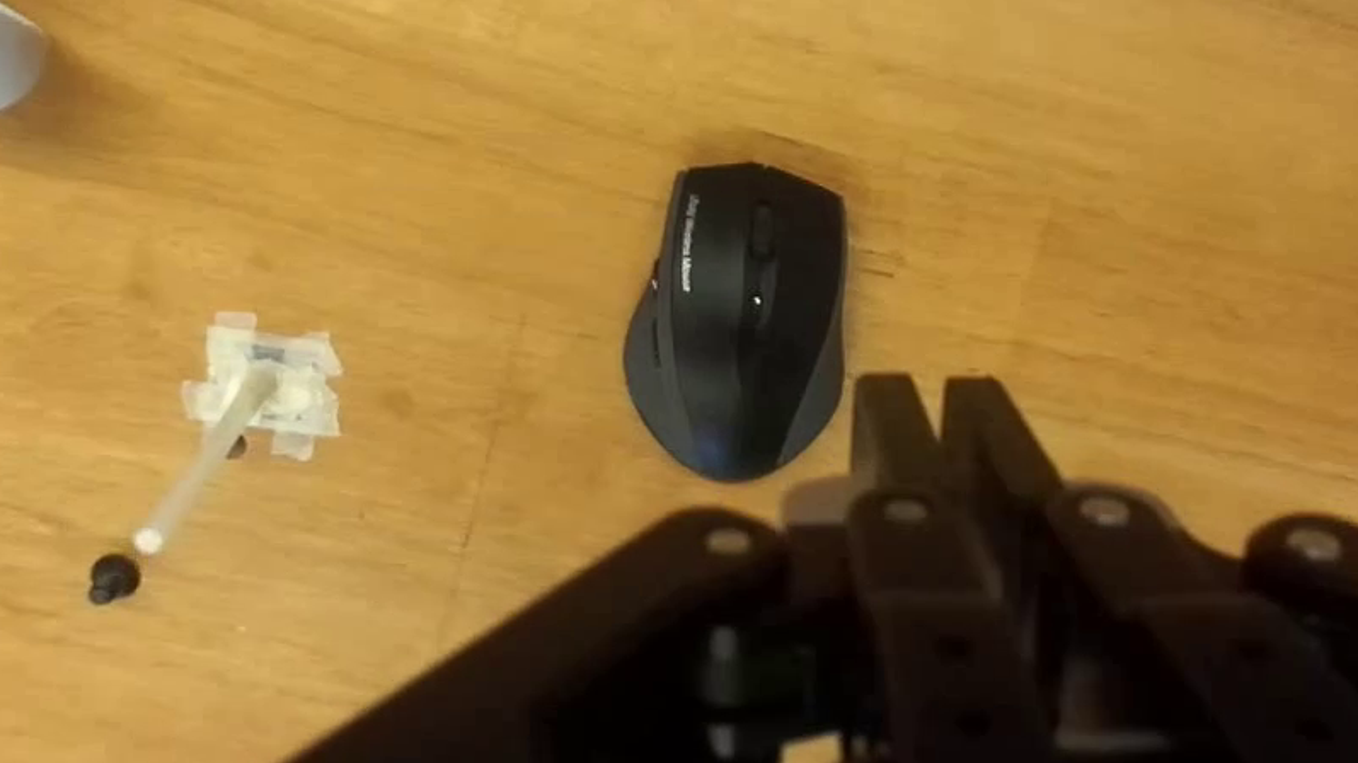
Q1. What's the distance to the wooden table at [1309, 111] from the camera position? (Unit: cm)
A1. 40.9 cm, roughly.

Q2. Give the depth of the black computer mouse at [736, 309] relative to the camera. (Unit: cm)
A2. 37.7 cm.

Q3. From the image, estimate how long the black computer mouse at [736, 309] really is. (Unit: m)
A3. It's about 0.101 m long.

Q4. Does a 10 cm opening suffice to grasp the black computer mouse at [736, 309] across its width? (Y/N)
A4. Y

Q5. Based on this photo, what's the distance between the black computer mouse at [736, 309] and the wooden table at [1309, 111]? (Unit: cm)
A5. Close to 20.2 cm.

